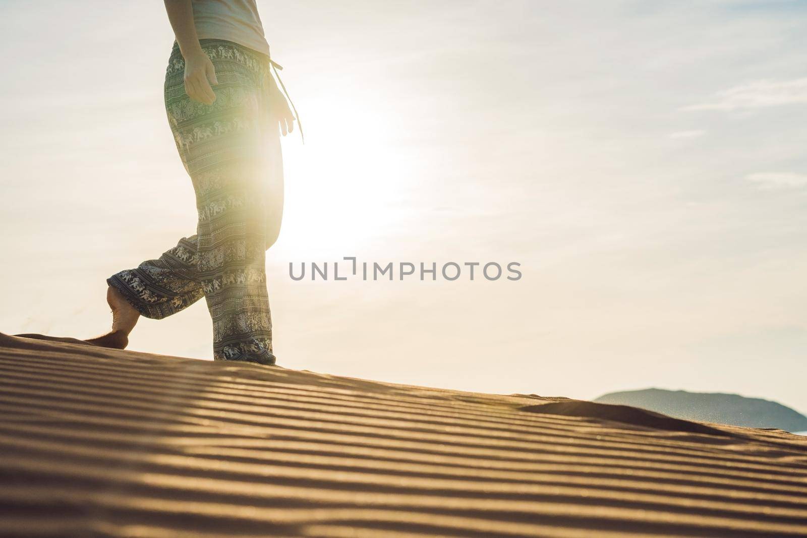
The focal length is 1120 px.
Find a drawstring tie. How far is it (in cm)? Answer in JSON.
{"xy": [286, 93], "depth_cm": 357.3}
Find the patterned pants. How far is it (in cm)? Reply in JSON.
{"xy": [223, 206], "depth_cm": 323.4}
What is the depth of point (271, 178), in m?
3.370
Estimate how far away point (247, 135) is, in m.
3.251
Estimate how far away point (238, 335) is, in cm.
316.0
